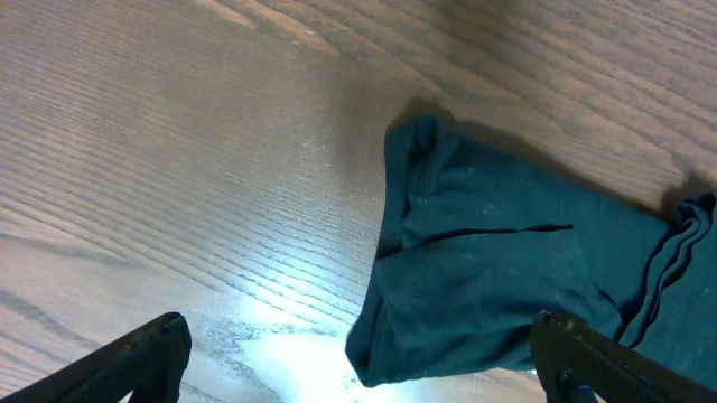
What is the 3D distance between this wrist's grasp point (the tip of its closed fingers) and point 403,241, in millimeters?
156

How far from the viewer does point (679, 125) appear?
250mm

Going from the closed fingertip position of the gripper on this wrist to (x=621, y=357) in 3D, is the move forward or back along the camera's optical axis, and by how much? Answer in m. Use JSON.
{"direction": "back", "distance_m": 0.029}

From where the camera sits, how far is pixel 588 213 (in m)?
0.25

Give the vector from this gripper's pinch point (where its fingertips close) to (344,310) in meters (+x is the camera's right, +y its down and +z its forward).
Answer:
(-0.011, 0.042, 0.159)

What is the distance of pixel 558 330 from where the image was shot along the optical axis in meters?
0.08

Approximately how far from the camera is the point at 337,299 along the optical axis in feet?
0.83

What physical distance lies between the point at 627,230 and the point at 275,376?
0.27 metres

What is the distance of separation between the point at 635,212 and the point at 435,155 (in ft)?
0.47

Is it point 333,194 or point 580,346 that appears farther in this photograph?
point 333,194

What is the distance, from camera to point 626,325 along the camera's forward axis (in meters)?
0.25

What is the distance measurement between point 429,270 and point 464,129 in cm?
9.9

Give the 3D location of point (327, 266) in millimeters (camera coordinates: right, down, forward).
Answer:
(-24, 45, 253)

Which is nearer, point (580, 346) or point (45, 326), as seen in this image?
point (580, 346)

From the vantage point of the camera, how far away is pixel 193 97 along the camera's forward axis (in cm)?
24.7

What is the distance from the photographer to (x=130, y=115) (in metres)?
0.25

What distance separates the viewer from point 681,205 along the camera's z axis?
0.25 metres

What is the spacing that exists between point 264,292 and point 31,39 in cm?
23.3

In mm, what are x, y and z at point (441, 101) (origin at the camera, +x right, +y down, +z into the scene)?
(54, -69, 248)

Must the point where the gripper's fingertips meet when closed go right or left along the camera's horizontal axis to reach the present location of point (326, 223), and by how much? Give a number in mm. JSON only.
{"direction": "left", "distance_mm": 24}

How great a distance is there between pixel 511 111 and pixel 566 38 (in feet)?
0.20

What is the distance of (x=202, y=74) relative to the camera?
0.807ft

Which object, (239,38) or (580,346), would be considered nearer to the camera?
(580,346)

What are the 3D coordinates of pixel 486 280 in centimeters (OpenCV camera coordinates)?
(8.4, 5.3, 24.4)

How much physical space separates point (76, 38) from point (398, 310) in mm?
286
